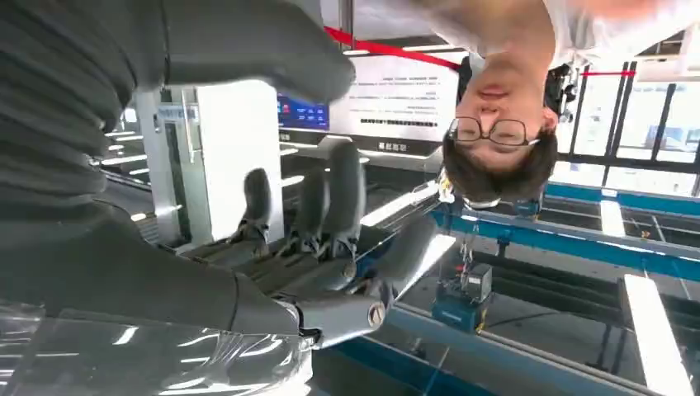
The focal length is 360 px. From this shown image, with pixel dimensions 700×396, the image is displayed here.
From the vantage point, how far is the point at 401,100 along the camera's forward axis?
708.5 centimetres

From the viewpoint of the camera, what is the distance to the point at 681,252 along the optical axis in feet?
11.479

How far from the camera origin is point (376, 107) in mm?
7291

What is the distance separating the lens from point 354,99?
741.4cm
